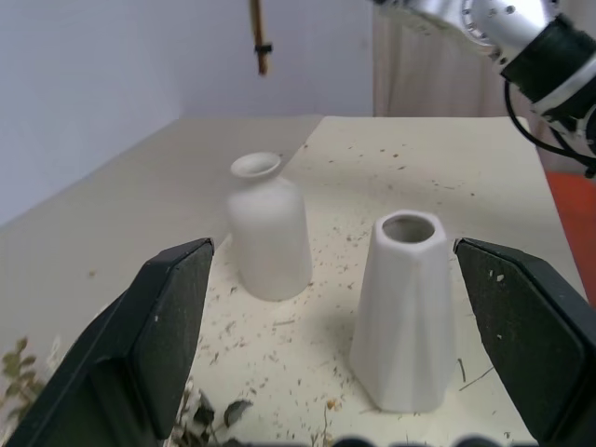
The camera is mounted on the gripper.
[request] How much distance separates the camera from the surface at column 130, row 433? Reply in plain English.
[reply] The depth of the surface at column 130, row 433 is 64 mm.
[request] Any idea how far the surface at column 130, row 433 is from the surface at column 156, row 307? Reply in plain English.
[reply] The surface at column 130, row 433 and the surface at column 156, row 307 sit about 22 mm from each other.
[request] How far back from the lens is the surface at column 241, row 244? Reply in plain English.
[reply] The camera is separated from the surface at column 241, row 244 by 342 mm.
[request] Out of the surface at column 315, row 372 and the surface at column 399, row 167, which is closer in? Reply in plain English.
[reply] Weighing the surface at column 315, row 372 against the surface at column 399, row 167 for camera distance, the nearer is the surface at column 315, row 372.
[request] How far off is the surface at column 241, row 244 from the surface at column 373, row 275? Reply in plain English.
[reply] A string stretched from the surface at column 373, row 275 to the surface at column 241, row 244 would measure 156 mm.
[request] How much is the distance from the surface at column 538, row 60 to the surface at column 315, row 372? Reply in plain English.
[reply] The Euclidean distance from the surface at column 538, row 60 to the surface at column 315, row 372 measures 305 mm.
[request] Can you tell how much farther the camera is from the surface at column 538, row 60 than from the surface at column 373, row 275? Reply in plain English.
[reply] With the surface at column 373, row 275 set to zero depth, the surface at column 538, row 60 sits at 63 mm.
[request] Checking: how far is the surface at column 156, row 307 from my camera right now? Reply in plain English.
[reply] In this image, the depth of the surface at column 156, row 307 is roughly 67 mm.
